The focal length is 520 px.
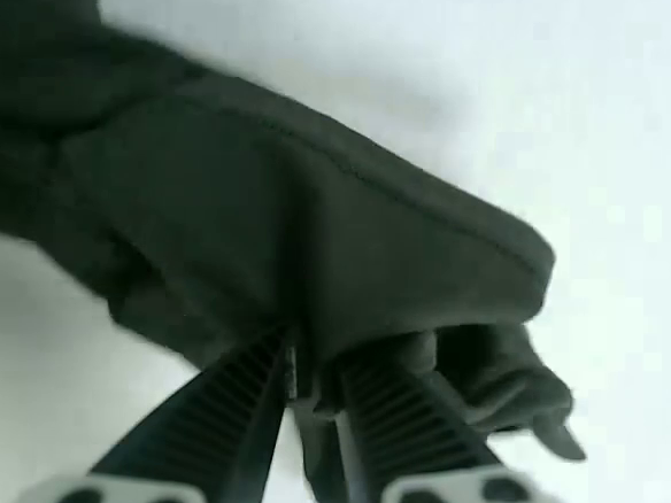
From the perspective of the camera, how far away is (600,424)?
0.22 meters

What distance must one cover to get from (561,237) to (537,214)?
1.3cm

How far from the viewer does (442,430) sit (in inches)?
3.56

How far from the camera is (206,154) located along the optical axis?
0.14m

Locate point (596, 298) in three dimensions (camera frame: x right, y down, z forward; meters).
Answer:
(0.096, 0.017, 0.194)

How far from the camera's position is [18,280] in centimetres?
19.6

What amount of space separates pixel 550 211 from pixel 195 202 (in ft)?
0.39

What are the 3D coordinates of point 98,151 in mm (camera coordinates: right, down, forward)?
(-62, -26, 136)

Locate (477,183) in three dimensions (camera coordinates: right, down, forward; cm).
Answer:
(4.8, -2.3, 17.7)

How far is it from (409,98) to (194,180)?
7.3cm

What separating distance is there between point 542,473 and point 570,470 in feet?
0.04

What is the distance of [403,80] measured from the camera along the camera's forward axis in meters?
0.17

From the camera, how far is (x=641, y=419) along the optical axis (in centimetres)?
21.8

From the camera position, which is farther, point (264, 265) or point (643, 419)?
point (643, 419)

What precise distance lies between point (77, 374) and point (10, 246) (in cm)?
6.0

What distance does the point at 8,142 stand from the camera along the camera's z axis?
136mm

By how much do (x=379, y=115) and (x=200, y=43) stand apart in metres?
0.06

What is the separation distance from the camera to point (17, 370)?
0.704ft

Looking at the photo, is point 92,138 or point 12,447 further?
point 12,447

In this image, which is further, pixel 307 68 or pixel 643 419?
pixel 643 419

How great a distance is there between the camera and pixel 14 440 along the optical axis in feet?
0.76

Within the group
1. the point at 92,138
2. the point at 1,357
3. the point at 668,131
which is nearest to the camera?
the point at 92,138

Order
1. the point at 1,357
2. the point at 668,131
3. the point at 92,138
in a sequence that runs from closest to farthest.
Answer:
1. the point at 92,138
2. the point at 668,131
3. the point at 1,357
